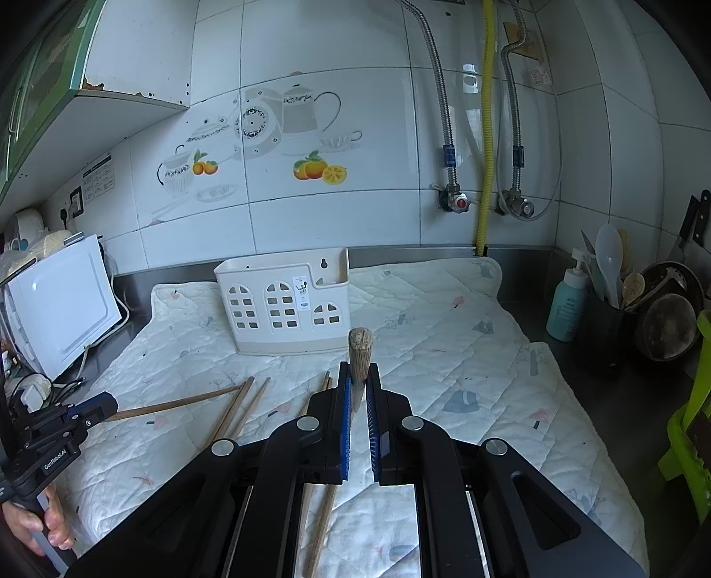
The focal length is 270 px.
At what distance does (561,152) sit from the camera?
394 millimetres

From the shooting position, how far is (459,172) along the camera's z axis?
45.2 centimetres

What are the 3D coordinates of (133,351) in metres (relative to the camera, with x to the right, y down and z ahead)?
(-0.452, 0.100, 0.419)

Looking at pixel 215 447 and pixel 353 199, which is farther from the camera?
pixel 353 199

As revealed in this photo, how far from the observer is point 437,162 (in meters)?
0.448

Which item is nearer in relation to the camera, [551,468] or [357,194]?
[551,468]

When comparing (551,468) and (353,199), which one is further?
(353,199)

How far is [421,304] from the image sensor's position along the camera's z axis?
0.518m

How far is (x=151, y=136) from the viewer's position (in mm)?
413

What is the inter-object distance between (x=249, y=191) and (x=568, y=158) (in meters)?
0.667

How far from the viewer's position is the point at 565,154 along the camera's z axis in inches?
15.06

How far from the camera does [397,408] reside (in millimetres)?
88

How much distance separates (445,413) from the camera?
0.283 m

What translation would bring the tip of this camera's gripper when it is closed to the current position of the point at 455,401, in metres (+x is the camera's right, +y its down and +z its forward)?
(0.120, 0.082, 0.168)

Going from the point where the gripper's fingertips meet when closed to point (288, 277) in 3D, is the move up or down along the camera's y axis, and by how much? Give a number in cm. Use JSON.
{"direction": "up", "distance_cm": 7.1}

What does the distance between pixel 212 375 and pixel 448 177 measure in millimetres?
513

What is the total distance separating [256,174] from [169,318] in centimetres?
38.5

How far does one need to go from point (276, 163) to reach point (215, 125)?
0.558 feet

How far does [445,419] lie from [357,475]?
0.384 ft

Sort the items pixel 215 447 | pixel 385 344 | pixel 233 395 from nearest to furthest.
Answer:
1. pixel 215 447
2. pixel 233 395
3. pixel 385 344

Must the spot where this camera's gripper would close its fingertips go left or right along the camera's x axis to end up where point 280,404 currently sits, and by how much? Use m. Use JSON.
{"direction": "left", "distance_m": 0.095}

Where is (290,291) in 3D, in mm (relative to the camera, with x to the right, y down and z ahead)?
(-89, -16, 370)

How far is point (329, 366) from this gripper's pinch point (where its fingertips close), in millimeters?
262

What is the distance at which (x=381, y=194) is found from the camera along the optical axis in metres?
0.482

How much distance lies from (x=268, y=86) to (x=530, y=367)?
65.8 centimetres

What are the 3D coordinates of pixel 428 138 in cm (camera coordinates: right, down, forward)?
(13.7, -30.5, 42.9)

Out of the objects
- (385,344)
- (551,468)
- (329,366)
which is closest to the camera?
(551,468)
